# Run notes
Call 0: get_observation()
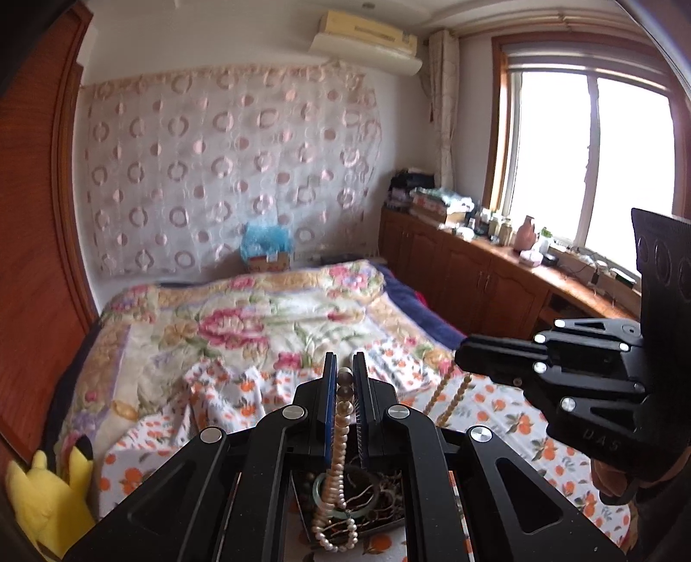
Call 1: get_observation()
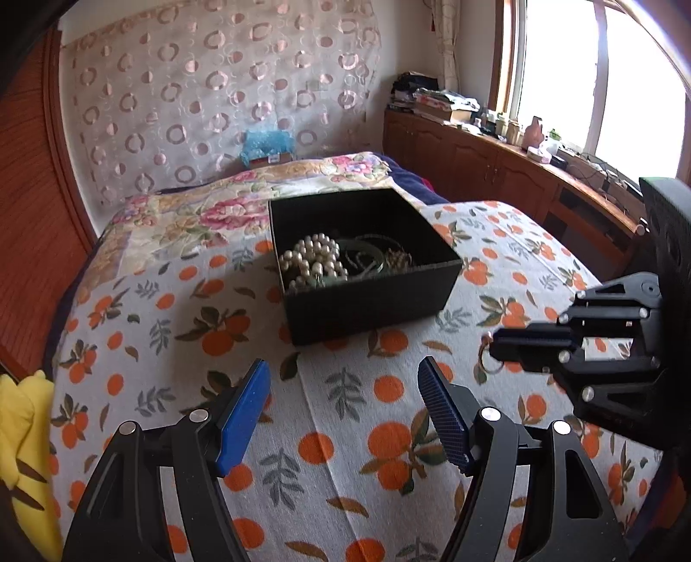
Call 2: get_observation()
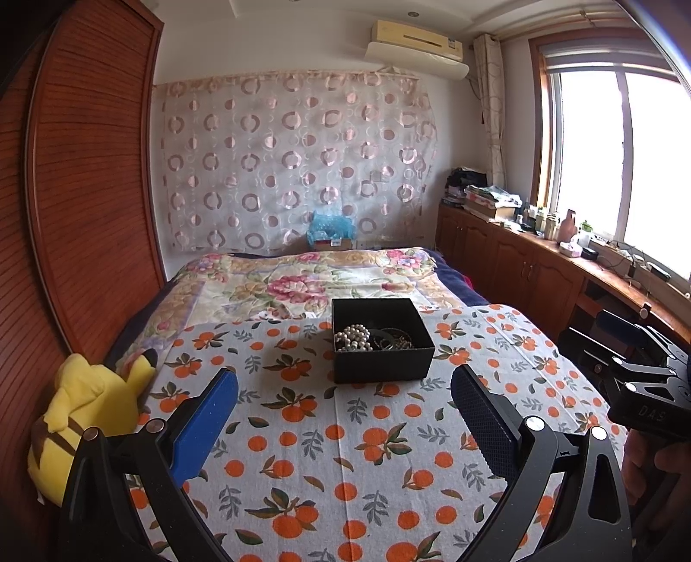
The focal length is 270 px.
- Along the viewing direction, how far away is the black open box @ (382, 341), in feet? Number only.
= 1.3
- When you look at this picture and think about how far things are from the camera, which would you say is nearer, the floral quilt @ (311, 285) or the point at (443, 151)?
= floral quilt @ (311, 285)
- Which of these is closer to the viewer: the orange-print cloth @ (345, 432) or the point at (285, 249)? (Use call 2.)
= orange-print cloth @ (345, 432)
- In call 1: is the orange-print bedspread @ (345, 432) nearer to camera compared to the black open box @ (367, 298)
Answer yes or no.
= Yes
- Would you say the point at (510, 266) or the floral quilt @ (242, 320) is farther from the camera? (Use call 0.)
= point at (510, 266)
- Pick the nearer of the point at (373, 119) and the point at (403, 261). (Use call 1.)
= point at (403, 261)
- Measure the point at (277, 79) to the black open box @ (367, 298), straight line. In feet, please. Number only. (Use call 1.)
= 6.4
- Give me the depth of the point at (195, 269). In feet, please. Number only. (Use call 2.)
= 4.0
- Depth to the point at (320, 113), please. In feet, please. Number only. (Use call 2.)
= 5.5
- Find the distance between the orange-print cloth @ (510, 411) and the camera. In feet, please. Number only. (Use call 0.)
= 1.1
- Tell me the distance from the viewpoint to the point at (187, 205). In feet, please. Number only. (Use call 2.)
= 5.9
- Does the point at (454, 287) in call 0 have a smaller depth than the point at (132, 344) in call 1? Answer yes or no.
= No
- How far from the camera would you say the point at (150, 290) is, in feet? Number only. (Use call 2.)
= 3.3
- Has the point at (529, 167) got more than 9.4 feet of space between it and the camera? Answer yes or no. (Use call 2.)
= No
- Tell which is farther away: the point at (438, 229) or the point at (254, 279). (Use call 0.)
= point at (438, 229)
